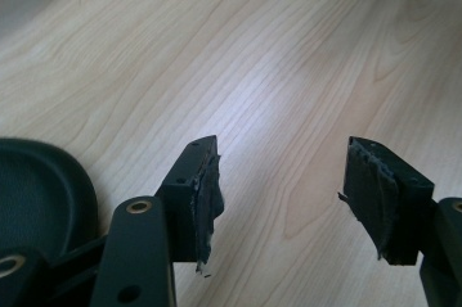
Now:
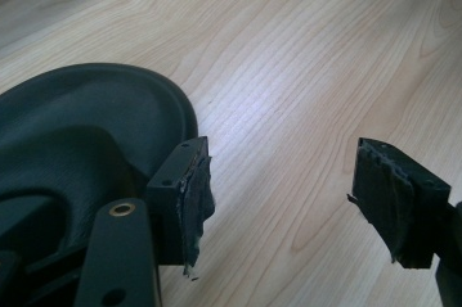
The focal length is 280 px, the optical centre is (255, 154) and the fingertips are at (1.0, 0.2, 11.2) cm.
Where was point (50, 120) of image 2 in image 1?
out of view
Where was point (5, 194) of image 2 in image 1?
out of view
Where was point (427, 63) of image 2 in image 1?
[384, 87]
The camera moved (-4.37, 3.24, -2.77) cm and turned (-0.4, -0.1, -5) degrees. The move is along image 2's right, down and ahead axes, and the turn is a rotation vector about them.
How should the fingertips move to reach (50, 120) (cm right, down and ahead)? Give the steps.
In image 1: out of view, so can't triangulate
Estimated depth ≈ 14.8 cm
Right of the camera = (x - centre x) * depth / focal length = (50 - 255) * 14.8 / 280 = -10.8 cm
Down from the camera = (y - centre y) * depth / focal length = (120 - 154) * 14.8 / 280 = -1.8 cm
From the fingertips = (right, down, depth) - fingertips = (-10.8, -1.8, 14.8) - (1.0, 0.2, 11.2) = (-11.8, -2.0, 3.6) cm
If I closed now, would that point be between the fingertips? no
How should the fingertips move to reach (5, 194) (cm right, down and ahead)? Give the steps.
In image 1: out of view, so can't triangulate
Estimated depth ≈ 10.3 cm
Right of the camera = (x - centre x) * depth / focal length = (5 - 255) * 10.3 / 280 = -9.2 cm
Down from the camera = (y - centre y) * depth / focal length = (194 - 154) * 10.3 / 280 = 1.5 cm
From the fingertips = (right, down, depth) - fingertips = (-9.2, 1.5, 10.3) - (1.0, 0.2, 11.2) = (-10.2, 1.3, -0.9) cm
If I closed now, would that point be between the fingertips? no
